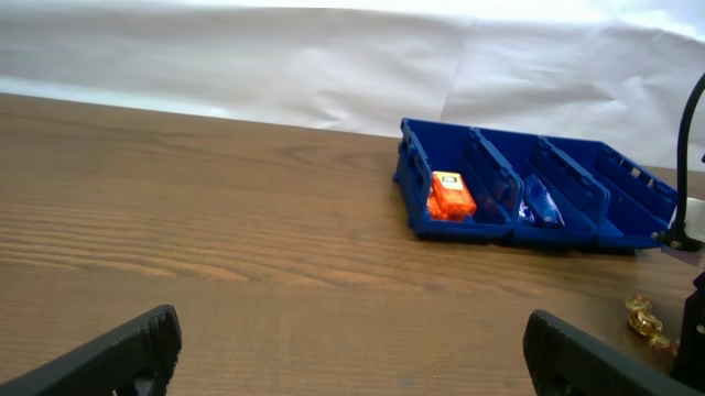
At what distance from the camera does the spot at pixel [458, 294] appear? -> 34.4 cm
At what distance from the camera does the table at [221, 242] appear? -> 35.5 cm
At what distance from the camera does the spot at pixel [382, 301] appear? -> 32.3 cm
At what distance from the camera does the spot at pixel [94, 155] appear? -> 44.9 cm
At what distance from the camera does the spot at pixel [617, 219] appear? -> 45.9 cm
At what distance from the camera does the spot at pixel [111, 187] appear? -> 40.1 cm
